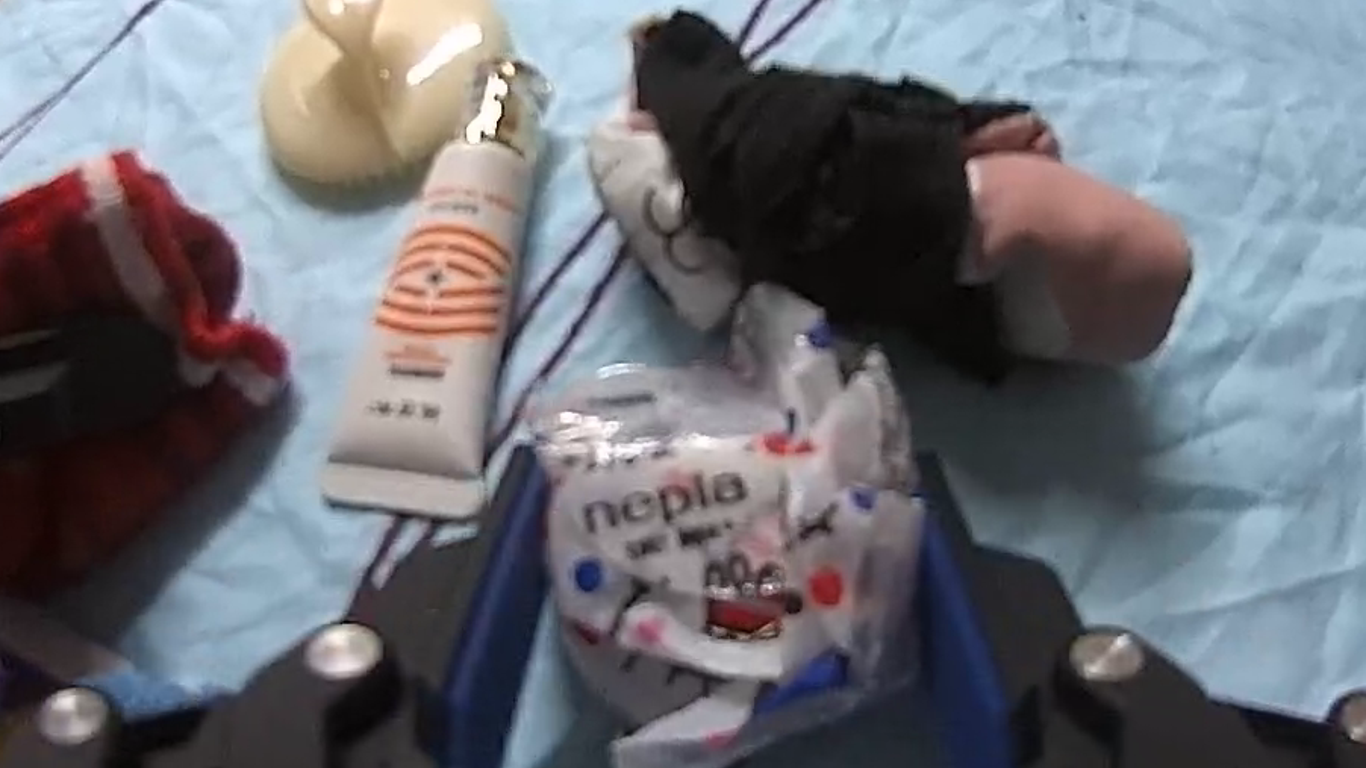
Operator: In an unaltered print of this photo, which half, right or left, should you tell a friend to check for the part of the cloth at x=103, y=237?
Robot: Left.
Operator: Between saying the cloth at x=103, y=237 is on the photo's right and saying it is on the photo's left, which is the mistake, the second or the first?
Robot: The first.
